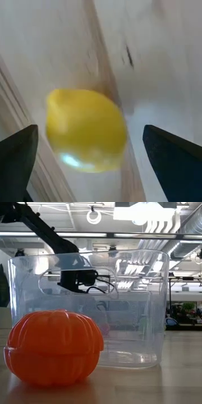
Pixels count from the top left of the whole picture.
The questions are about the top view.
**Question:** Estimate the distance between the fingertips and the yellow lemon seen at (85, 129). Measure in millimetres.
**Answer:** 14 millimetres

